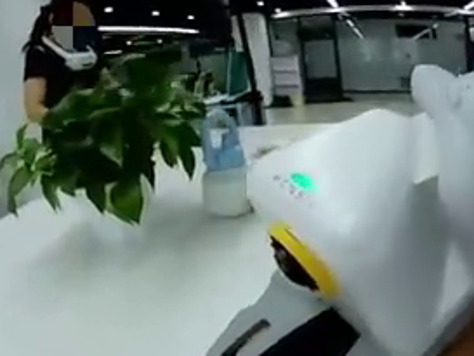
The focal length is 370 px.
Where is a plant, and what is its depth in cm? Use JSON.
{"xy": [106, 131], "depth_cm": 54.4}
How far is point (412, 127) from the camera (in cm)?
8.4
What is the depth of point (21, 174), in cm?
58.5
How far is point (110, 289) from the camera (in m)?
0.569
